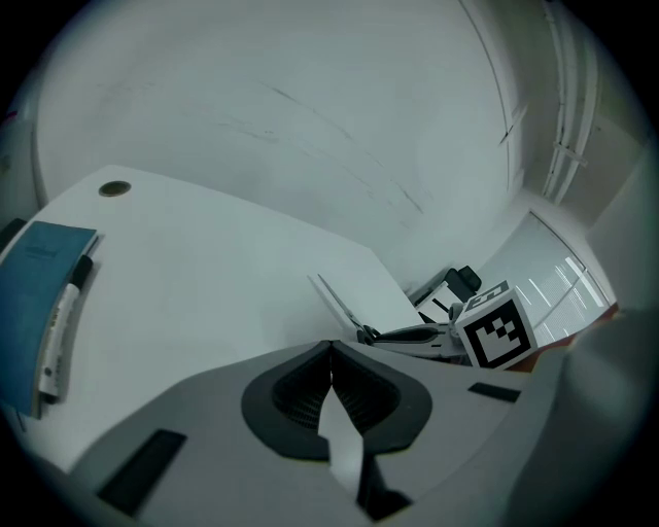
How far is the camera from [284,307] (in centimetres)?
21.1

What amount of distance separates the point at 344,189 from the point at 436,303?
2.922ft

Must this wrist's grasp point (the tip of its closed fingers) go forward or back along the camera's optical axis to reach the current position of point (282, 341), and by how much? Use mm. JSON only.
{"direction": "forward", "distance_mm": 63}

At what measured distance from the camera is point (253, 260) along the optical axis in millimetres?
238

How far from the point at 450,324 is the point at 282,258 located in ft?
0.92

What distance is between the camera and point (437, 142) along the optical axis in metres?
0.58

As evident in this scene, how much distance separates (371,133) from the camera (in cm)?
49.5

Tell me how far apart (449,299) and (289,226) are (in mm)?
1044

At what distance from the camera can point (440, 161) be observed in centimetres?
66.1

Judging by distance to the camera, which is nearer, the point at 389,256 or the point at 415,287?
the point at 389,256

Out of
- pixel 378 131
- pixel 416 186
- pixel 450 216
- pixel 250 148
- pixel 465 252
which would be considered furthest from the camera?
pixel 465 252

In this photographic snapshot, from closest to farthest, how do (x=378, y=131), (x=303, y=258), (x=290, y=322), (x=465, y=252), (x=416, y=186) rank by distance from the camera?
(x=290, y=322)
(x=303, y=258)
(x=378, y=131)
(x=416, y=186)
(x=465, y=252)

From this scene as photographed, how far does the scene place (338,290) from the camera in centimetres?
31.1

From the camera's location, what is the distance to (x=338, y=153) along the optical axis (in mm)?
523

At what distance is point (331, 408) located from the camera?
0.14 meters

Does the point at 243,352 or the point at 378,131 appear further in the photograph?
the point at 378,131

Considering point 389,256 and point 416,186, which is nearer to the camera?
point 416,186

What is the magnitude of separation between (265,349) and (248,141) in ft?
1.91

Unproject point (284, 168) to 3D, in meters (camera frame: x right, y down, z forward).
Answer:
(-0.159, -0.346, 0.500)

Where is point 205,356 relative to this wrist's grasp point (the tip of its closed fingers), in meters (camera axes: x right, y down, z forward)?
(-0.125, 0.035, 0.002)

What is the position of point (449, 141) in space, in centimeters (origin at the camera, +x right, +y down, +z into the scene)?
(65.3, -66.3, 58.2)

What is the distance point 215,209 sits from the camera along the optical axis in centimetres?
26.8

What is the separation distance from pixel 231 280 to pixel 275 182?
47.1cm

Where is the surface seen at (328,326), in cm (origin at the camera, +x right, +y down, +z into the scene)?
(0.0, 9.8, 23.0)

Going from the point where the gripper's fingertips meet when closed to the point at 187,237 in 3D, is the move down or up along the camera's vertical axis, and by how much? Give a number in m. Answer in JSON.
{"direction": "up", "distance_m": 0.094}

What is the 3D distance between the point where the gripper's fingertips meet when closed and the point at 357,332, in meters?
0.13

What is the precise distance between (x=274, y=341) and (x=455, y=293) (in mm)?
2183
